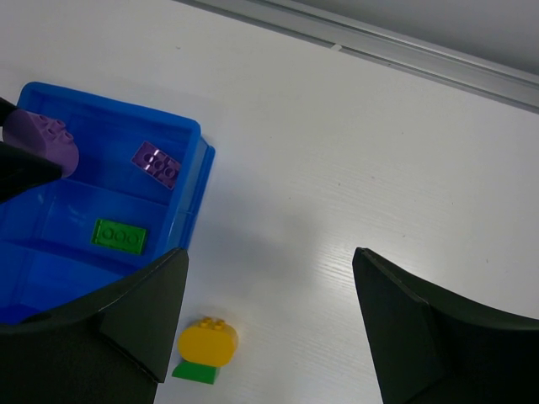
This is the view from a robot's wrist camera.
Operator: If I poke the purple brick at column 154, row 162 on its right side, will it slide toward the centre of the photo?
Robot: No.
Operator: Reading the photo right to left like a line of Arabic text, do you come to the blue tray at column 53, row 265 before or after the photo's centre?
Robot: After.
